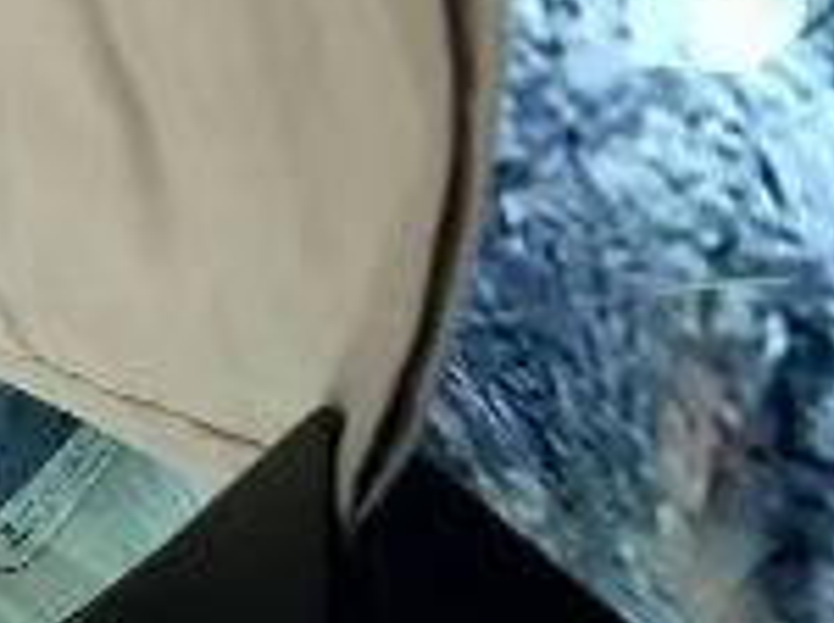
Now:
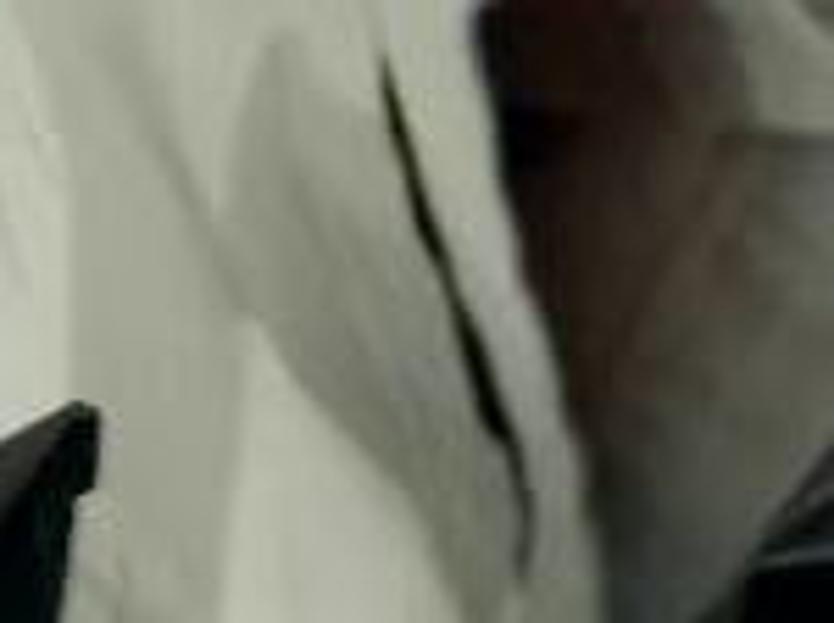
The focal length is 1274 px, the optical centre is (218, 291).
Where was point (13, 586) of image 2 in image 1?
on the gripper
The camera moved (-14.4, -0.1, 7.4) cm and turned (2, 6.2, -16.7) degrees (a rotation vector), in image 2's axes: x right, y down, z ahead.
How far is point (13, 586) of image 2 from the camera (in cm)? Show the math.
In image 1: it moves with the camera, so can't triangulate
Depth by eye ≈ 14.2 cm
